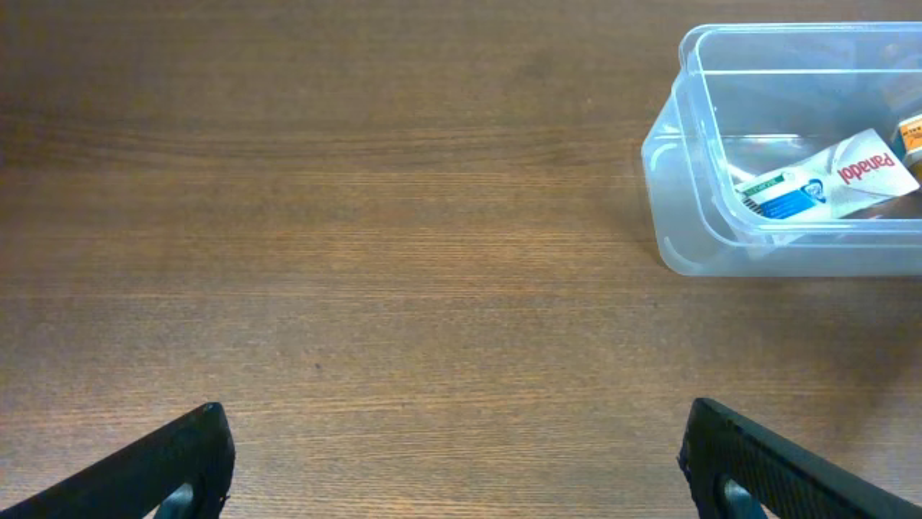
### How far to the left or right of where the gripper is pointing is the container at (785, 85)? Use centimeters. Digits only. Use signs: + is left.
-21.8

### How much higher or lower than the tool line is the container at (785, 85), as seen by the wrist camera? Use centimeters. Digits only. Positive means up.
+4.1

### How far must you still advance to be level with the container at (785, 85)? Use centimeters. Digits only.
26.2

